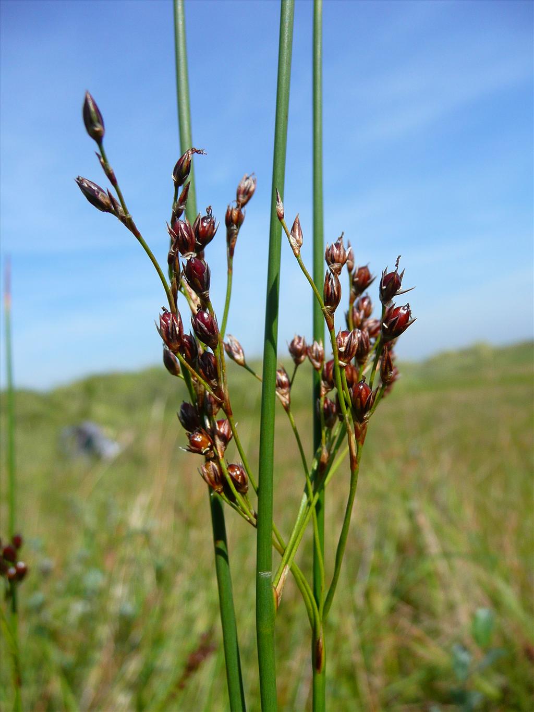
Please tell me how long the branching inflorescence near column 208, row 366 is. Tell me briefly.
Around 2.3 inches, longest side.
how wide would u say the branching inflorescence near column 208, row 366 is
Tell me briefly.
Just about 1.0 inches.
